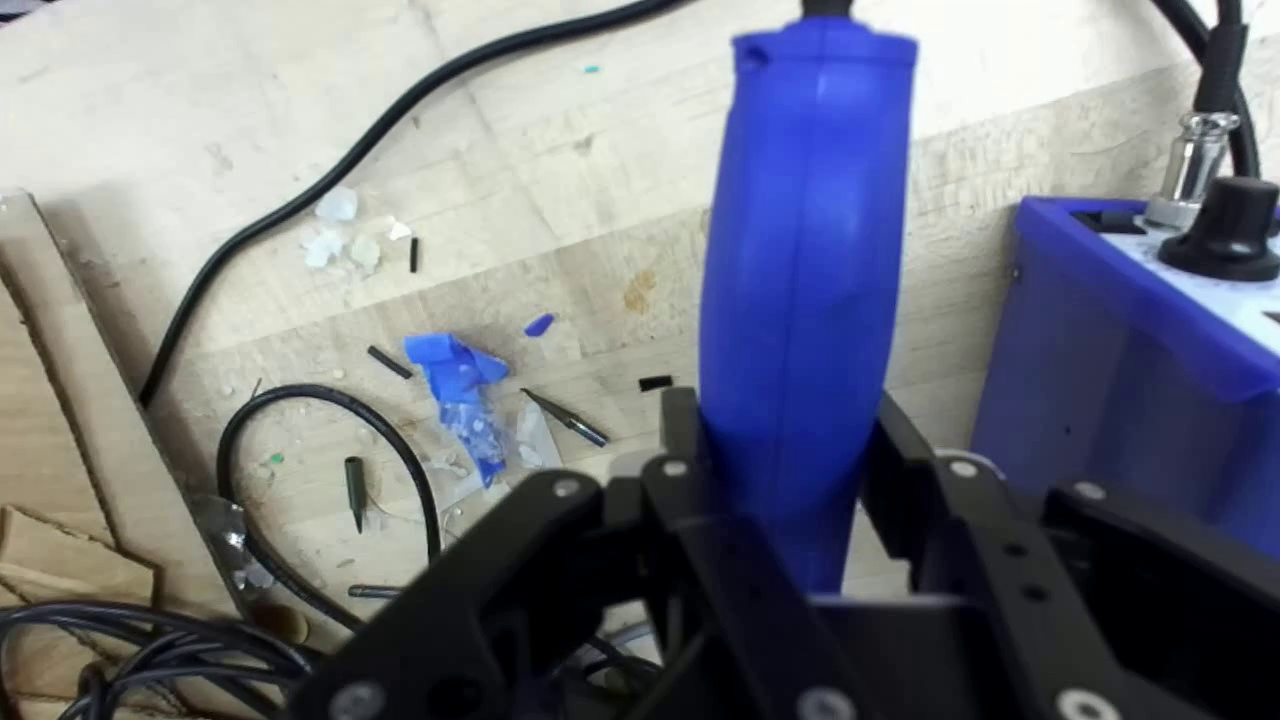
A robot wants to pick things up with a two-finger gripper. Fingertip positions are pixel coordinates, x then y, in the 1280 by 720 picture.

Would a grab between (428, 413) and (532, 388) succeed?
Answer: Yes

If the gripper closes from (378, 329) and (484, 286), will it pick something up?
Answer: No

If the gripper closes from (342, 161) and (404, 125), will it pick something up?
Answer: No

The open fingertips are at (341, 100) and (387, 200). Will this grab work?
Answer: Yes

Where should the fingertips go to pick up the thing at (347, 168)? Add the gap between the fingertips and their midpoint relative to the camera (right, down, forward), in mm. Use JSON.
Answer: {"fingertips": [[345, 108], [399, 177]], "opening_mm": 30, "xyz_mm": [-100, -80, 270]}

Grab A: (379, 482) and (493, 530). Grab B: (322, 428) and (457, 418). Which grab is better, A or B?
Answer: A

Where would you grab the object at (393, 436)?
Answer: [[383, 452], [427, 420]]

